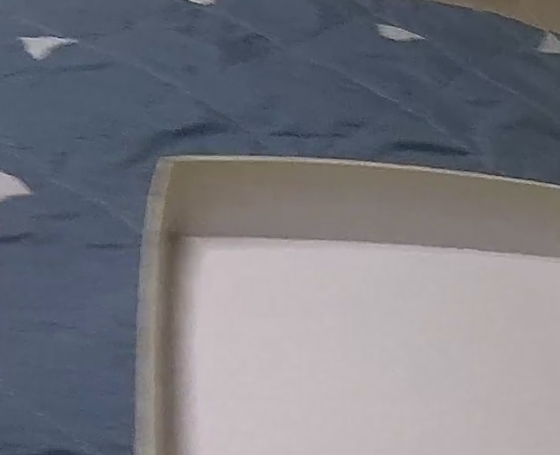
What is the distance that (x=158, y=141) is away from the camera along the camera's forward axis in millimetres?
401

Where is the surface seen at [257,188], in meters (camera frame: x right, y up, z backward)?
(-0.011, 0.020, -0.332)

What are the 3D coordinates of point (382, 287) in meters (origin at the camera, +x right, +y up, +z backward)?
(0.054, -0.031, -0.340)

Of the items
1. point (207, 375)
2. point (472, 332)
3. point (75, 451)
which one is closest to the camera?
point (75, 451)

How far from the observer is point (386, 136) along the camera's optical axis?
1.430 ft

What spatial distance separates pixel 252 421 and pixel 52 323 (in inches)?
4.38

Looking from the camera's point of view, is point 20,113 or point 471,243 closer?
point 471,243

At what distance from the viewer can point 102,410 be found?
0.889 ft

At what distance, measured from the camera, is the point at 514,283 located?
358 millimetres

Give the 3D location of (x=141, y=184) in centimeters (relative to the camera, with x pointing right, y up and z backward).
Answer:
(-8.0, 2.8, -37.6)

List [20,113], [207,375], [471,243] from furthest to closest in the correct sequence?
[20,113]
[471,243]
[207,375]

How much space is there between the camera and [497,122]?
0.478 meters

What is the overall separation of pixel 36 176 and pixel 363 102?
22.5 cm

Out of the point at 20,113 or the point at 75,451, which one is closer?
the point at 75,451

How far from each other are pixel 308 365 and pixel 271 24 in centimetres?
31.9

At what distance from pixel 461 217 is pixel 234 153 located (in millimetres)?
141

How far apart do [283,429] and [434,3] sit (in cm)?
46.8

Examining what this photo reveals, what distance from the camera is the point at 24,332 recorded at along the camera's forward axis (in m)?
0.297

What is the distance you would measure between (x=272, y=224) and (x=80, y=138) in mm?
143

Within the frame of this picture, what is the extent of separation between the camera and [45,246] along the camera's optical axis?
337 mm

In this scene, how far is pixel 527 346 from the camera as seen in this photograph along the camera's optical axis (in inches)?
12.85

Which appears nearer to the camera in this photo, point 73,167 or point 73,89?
point 73,167

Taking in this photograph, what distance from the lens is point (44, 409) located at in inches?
10.54
